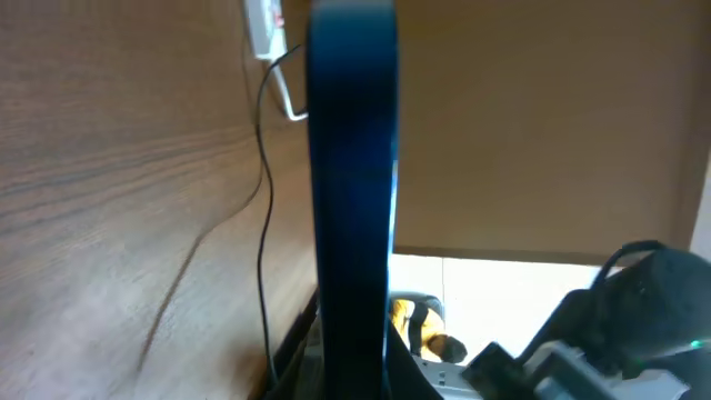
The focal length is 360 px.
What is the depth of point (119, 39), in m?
0.28
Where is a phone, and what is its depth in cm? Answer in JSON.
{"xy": [354, 167], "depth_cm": 4.9}
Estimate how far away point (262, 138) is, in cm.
49.9
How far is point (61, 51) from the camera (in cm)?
23.6
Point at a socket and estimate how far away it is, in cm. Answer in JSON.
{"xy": [264, 27], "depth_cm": 46.3}
